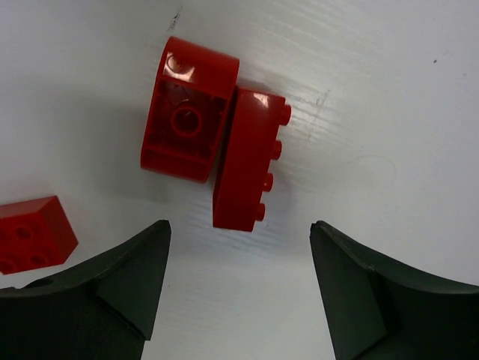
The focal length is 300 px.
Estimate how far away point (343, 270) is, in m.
0.10
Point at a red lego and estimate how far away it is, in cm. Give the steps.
Location: (37, 236)
Edge pixels: (29, 201), (40, 267)
Size in the image = sqrt((40 - 29)^2 + (267 - 201)^2) = 67 px
Real size: about 3.3 cm
Distance = focal length * real size / size in the image = 300 * 3.3 / 67 = 14.8 cm
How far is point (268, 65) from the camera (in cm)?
14.1
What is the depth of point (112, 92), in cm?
13.9
